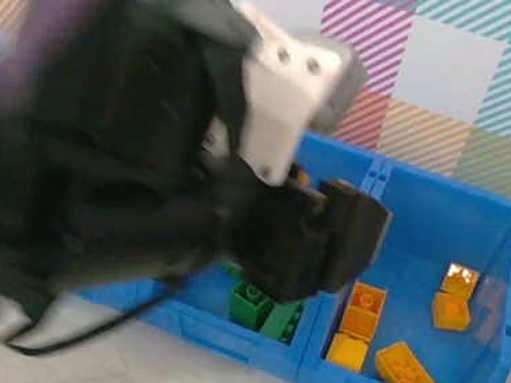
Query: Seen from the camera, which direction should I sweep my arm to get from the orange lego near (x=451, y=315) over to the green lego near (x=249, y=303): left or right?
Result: left
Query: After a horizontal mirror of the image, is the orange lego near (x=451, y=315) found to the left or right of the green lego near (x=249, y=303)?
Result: left
